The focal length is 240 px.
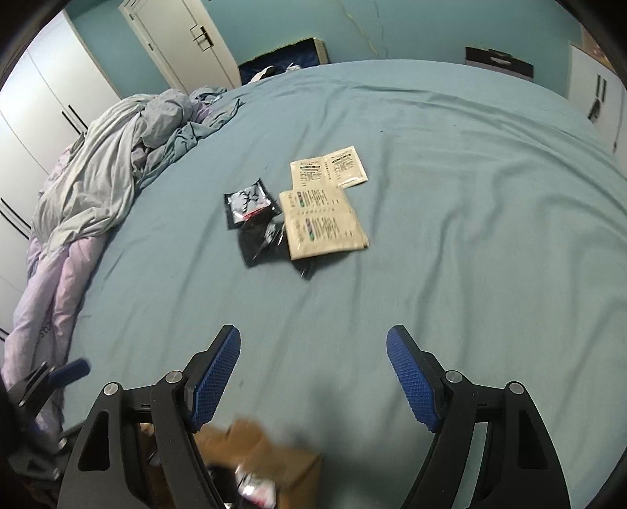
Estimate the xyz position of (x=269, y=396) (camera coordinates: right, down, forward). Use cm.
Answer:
(-4.1, 12.0, 19.7)

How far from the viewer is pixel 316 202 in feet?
0.854

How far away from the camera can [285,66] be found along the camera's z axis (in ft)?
3.925

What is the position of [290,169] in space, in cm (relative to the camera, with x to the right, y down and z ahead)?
(-3.5, -14.0, 33.3)

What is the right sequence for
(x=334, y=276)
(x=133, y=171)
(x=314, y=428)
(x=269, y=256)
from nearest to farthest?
(x=314, y=428) → (x=334, y=276) → (x=269, y=256) → (x=133, y=171)

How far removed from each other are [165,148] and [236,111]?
22.8 cm

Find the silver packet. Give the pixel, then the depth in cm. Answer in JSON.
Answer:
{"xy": [249, 204], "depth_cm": 28.6}

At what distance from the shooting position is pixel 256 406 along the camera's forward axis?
19.4 centimetres

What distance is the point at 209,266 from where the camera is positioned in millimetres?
292

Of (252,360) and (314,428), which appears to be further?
(252,360)

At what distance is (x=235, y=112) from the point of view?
562mm

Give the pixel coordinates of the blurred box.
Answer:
[282, 454]

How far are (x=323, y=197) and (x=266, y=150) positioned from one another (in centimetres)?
19.6

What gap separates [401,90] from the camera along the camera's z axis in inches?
14.72

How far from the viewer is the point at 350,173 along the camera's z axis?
28.9 centimetres

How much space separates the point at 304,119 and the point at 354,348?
0.413 m

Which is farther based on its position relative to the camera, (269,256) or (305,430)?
(269,256)

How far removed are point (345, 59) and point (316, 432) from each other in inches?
70.11

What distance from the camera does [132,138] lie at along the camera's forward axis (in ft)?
1.568
